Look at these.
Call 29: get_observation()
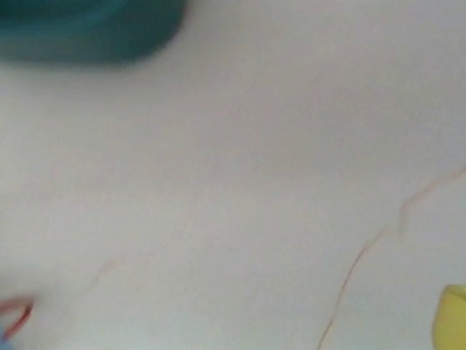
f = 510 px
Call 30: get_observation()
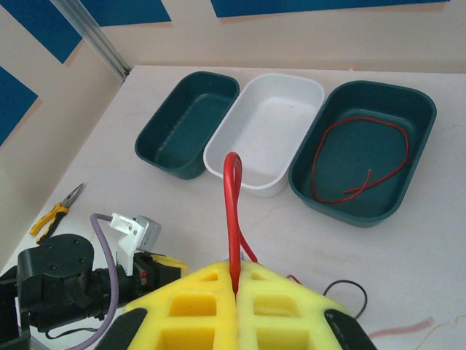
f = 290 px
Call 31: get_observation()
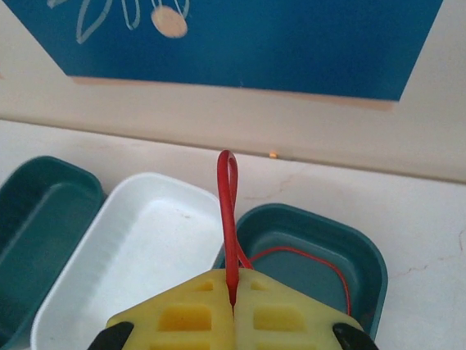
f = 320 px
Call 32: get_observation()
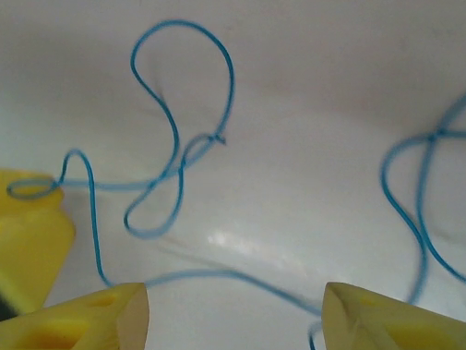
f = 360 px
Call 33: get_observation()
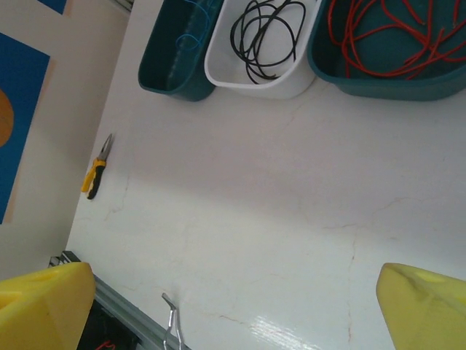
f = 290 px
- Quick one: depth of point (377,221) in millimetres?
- 297mm
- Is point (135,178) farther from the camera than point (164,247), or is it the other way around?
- point (135,178)
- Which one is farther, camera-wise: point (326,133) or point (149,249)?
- point (149,249)
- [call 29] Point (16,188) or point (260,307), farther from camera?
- point (16,188)
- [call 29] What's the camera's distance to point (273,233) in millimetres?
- 239mm
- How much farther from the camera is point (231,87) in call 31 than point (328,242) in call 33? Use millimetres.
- 51mm
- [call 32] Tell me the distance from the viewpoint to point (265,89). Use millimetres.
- 160mm
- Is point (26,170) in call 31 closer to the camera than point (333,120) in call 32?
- no
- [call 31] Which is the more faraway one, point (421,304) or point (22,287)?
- point (22,287)
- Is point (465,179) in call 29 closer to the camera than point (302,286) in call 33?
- yes
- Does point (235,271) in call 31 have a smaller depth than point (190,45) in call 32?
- yes
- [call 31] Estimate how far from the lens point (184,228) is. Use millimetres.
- 438mm
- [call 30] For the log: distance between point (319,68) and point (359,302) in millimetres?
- 479mm
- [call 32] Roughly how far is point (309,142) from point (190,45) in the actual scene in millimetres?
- 72mm
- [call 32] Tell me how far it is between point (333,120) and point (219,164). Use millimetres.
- 57mm
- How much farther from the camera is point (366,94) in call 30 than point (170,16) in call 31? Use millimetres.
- 203mm
